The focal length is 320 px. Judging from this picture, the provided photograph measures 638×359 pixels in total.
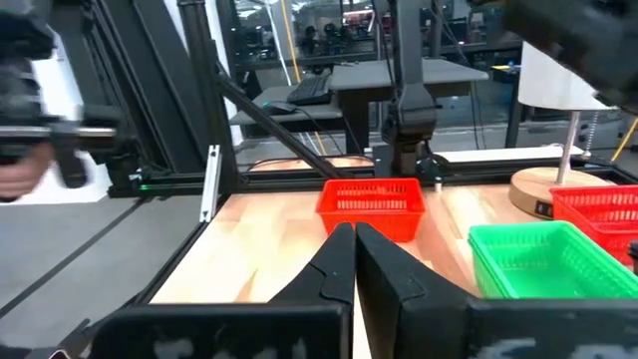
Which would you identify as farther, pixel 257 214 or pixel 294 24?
pixel 294 24

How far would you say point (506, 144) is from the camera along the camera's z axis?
287.1 centimetres

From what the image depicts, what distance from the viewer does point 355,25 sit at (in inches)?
136.04

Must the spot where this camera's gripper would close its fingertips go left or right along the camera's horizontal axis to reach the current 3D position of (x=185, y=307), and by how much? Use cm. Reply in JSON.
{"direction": "left", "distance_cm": 2.5}

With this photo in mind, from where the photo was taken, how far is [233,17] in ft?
11.144

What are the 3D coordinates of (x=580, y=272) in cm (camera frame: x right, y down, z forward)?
(26.8, 9.7, 33.1)

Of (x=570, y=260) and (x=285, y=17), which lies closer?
(x=570, y=260)

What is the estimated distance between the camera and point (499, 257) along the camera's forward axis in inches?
14.71

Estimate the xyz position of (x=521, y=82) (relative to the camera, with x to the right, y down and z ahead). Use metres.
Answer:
(0.302, -0.149, 0.486)

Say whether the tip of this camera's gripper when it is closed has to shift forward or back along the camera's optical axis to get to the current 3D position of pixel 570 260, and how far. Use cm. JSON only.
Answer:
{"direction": "forward", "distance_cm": 23.6}

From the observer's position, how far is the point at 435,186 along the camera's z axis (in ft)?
2.016

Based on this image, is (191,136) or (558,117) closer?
(191,136)

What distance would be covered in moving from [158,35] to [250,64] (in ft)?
3.887

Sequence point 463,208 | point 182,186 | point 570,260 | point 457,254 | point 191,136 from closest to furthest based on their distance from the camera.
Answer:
1. point 570,260
2. point 457,254
3. point 463,208
4. point 182,186
5. point 191,136

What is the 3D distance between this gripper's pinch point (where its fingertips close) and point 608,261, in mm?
326

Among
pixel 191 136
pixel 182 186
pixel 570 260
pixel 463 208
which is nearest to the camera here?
pixel 570 260

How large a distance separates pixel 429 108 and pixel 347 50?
128.14 inches

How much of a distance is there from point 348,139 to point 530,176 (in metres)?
0.579

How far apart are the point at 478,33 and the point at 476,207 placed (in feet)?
11.319

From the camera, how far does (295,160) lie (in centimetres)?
80.1

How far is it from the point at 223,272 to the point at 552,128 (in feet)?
12.058

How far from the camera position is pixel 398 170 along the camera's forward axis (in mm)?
632

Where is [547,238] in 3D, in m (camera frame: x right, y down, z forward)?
(0.254, 0.067, 0.362)

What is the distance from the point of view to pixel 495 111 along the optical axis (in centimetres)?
329.6

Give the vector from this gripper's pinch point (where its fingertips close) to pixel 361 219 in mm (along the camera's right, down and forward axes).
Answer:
(43, 39, 350)

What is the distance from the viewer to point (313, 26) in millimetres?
3431

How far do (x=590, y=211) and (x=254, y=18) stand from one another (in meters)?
3.597
